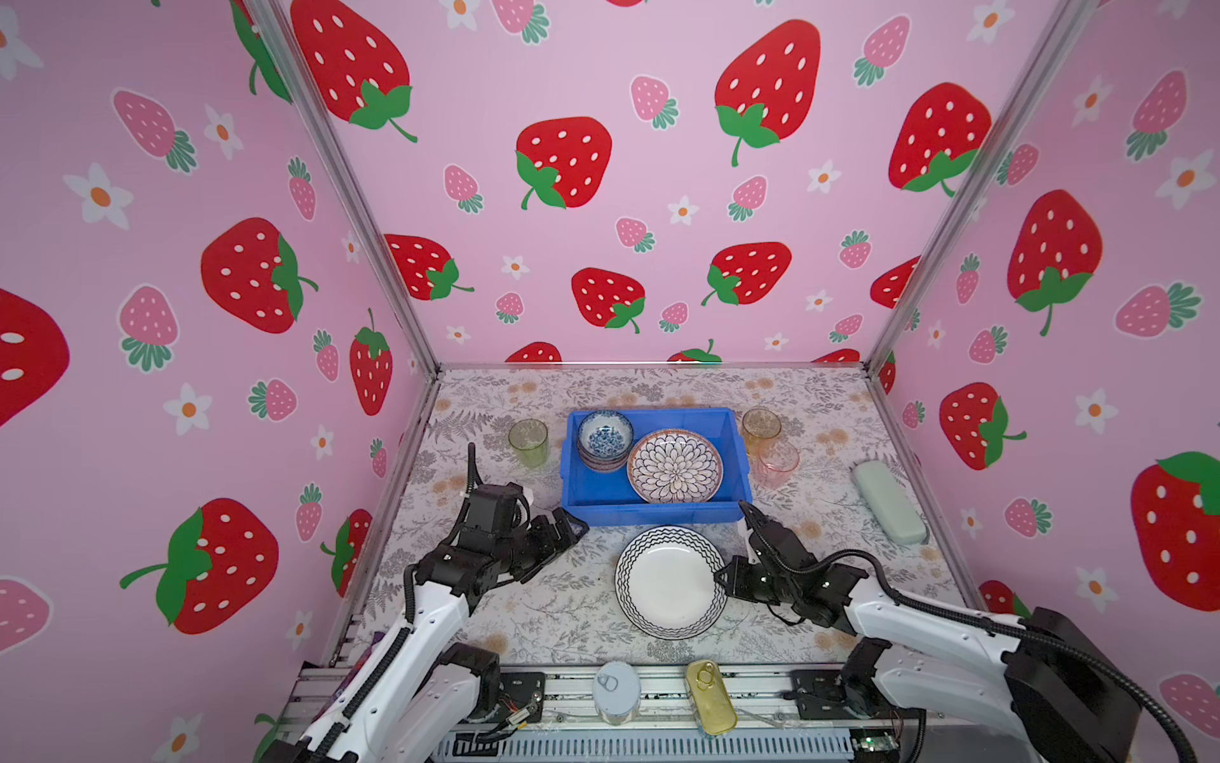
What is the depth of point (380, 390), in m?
1.039
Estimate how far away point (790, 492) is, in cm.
100.6
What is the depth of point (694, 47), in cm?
75.1
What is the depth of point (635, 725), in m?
0.734
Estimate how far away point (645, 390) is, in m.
1.190
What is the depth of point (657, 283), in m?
1.089
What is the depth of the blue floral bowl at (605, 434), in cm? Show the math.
Physical span ~ 10.7 cm
Endpoints: (605, 409), (605, 460)
Span in pixels = 460 - 409 = 51 px
Focal length ~ 460 px
Distance = focal length * physical span / span in pixels = 460 * 10.7 / 51 = 96.5 cm
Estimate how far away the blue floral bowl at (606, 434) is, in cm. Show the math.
Physical span ~ 11.4 cm
Endpoints: (579, 434), (632, 434)
Span in pixels = 632 - 579 = 53 px
Distance = focal length * physical span / span in pixels = 460 * 11.4 / 53 = 98.9 cm
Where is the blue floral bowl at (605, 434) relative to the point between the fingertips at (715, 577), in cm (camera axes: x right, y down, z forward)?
-21.2, -25.5, 15.0
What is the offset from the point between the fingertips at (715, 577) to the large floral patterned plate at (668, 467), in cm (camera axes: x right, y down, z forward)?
-7.4, -18.3, 16.9
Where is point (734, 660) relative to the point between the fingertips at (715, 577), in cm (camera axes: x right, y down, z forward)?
2.1, 12.2, -6.2
